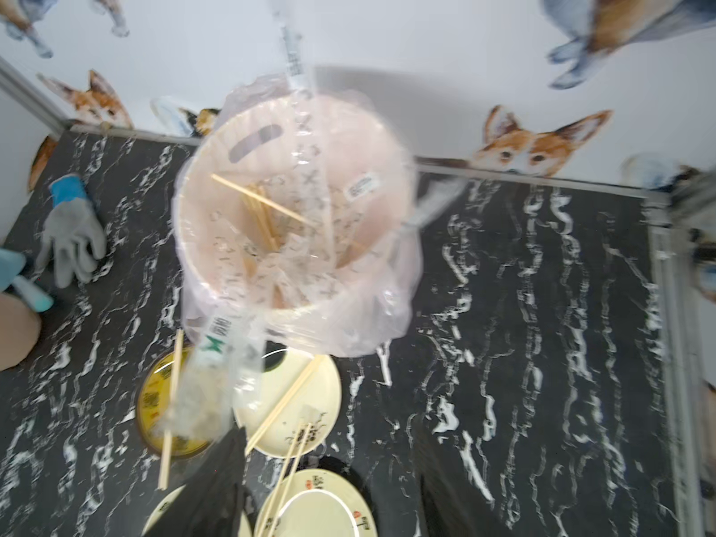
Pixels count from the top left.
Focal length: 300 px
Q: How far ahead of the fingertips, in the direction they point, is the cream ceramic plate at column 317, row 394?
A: About 0.245m.
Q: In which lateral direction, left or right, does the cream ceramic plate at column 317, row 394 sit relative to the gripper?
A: Left.
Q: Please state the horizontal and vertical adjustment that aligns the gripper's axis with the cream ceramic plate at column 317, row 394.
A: 0.025m to the left and 0.244m down.
